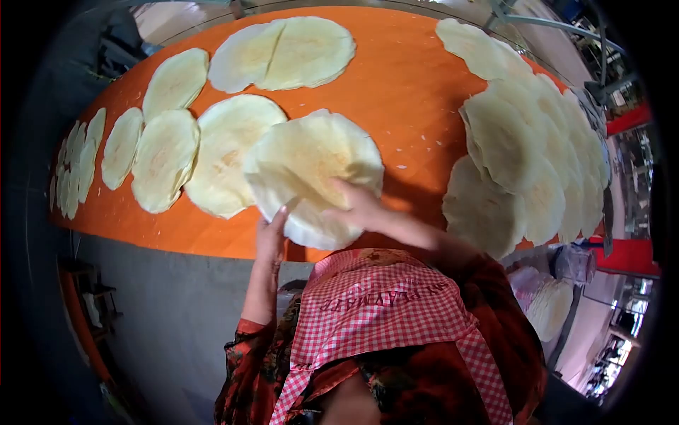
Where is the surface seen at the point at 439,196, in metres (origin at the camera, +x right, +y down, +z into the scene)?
(0.308, -0.051, 0.593)

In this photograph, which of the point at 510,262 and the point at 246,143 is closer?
the point at 246,143

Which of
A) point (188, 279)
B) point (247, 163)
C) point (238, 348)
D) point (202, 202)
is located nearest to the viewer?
point (238, 348)

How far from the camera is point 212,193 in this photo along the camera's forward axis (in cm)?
56.0

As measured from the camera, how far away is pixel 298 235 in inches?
17.88

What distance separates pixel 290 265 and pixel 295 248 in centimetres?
82.6

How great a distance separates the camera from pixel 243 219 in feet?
1.875

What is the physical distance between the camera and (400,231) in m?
0.378

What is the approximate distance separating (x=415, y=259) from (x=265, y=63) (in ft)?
2.390

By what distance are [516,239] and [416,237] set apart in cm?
56.7

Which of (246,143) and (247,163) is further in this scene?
(246,143)

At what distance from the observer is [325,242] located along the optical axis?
1.564ft

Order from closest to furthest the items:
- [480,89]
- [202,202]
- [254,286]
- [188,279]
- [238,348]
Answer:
[238,348] → [254,286] → [202,202] → [480,89] → [188,279]

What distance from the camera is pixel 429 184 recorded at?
1.937 feet

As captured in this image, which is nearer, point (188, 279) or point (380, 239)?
point (380, 239)

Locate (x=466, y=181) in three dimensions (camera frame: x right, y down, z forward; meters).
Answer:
(0.407, -0.103, 0.585)

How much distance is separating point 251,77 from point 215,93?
0.143 m

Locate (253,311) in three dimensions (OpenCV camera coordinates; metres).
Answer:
(-0.165, 0.195, 0.380)

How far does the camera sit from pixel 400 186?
58.6cm

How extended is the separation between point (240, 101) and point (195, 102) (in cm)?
20.9

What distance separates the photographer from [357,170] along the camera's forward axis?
1.890 feet

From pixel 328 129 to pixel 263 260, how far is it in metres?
0.396

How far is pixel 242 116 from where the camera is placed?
0.568 meters
